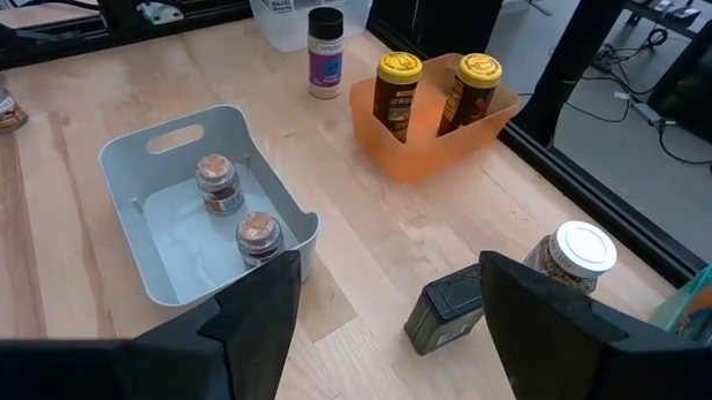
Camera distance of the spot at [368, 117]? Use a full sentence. The spot at [368, 117] sits 42.7 cm from the camera.
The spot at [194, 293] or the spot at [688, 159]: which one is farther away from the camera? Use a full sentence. Of the pair the spot at [194, 293] and the spot at [688, 159], the one farther out is the spot at [688, 159].
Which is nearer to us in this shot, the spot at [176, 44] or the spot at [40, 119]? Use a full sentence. Comparing the spot at [176, 44] and the spot at [40, 119], the smaller distance from the camera belongs to the spot at [40, 119].
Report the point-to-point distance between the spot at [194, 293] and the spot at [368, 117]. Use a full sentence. As the crow flies, the spot at [194, 293] to the spot at [368, 117] is 25.8 cm.
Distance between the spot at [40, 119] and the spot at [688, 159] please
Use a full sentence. The Euclidean distance from the spot at [40, 119] to the spot at [688, 159] measures 241.1 cm.
